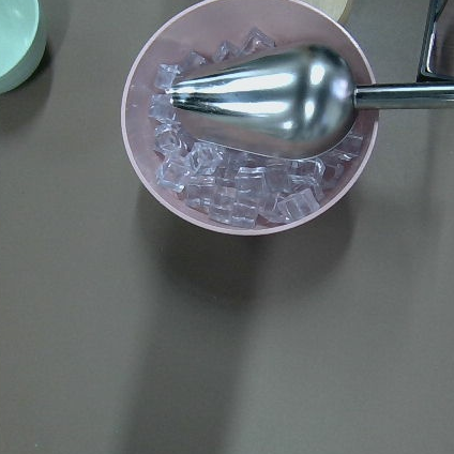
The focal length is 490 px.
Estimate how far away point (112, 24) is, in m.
0.500
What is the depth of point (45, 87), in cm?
48.9
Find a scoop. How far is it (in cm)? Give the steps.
Position in the image: (288, 102)
Edge pixels: (318, 45), (342, 138)
Span in the image = sqrt((342 - 318)^2 + (138 - 45)^2) = 96 px
Actual span ≈ 7.1 cm
Depth = focal length * actual span / span in the image = 490 * 7.1 / 96 = 36.2 cm
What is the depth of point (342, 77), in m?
0.360
